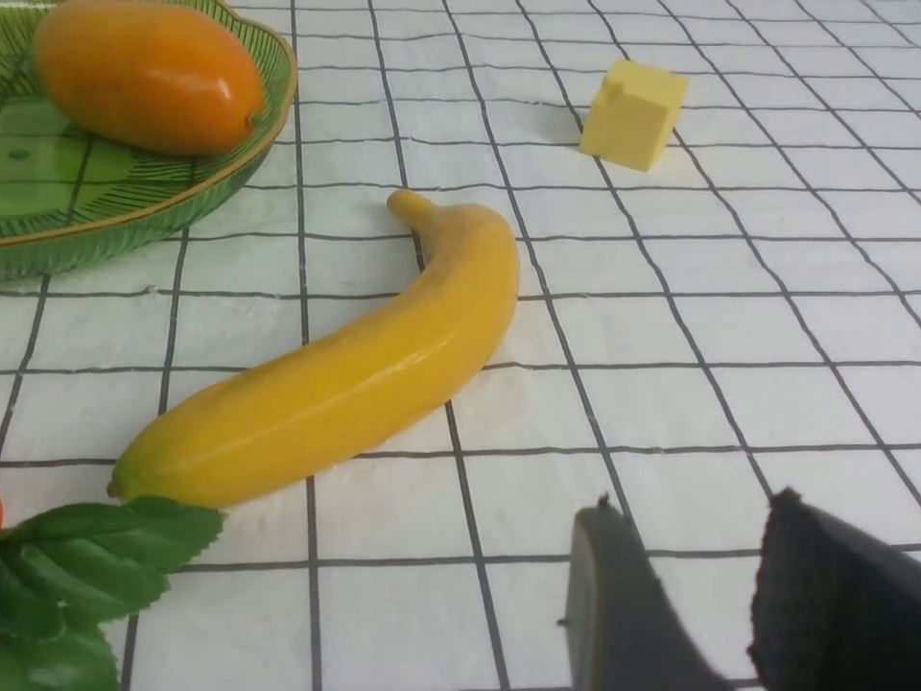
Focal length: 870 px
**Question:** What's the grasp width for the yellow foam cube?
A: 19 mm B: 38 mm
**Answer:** B

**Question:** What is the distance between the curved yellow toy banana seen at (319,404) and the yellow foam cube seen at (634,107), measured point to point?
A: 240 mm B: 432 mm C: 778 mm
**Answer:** A

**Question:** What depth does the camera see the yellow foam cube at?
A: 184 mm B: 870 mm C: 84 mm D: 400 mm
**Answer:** D

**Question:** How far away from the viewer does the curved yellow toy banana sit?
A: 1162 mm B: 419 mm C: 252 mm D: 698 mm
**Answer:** C

